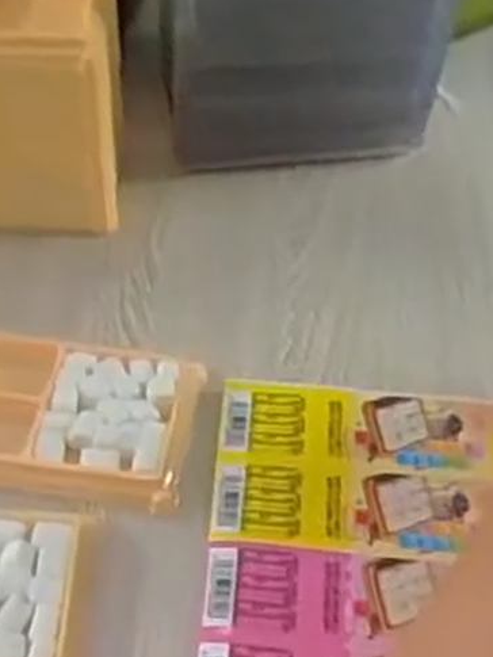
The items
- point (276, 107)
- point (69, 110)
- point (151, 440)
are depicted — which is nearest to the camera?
point (151, 440)

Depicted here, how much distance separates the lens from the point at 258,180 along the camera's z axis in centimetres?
56.9

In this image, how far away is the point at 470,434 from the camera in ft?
1.409

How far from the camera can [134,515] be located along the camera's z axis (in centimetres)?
40.1

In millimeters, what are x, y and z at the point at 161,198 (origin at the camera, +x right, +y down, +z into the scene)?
(-48, -73, 562)

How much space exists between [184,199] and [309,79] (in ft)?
0.309

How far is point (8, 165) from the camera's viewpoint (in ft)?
1.631

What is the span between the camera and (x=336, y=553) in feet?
1.271

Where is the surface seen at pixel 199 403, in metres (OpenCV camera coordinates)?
(-0.021, 0.033, 0.440)

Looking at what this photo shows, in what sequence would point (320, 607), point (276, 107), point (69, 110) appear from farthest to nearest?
point (276, 107) → point (69, 110) → point (320, 607)

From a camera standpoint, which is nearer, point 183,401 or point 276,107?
point 183,401

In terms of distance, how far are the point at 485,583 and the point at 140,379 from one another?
0.580 ft

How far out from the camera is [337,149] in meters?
0.567

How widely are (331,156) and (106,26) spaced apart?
150 mm

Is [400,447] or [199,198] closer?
[400,447]

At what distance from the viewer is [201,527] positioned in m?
0.398

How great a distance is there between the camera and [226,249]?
1.888 ft

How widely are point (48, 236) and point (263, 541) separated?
222mm

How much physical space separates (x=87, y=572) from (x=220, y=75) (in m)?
0.269

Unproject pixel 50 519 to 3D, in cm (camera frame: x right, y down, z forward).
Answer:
(-7.7, 7.5, 38.5)

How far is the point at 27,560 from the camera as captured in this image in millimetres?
372

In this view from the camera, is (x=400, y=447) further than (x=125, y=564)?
Yes

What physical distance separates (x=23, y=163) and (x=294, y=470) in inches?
8.28
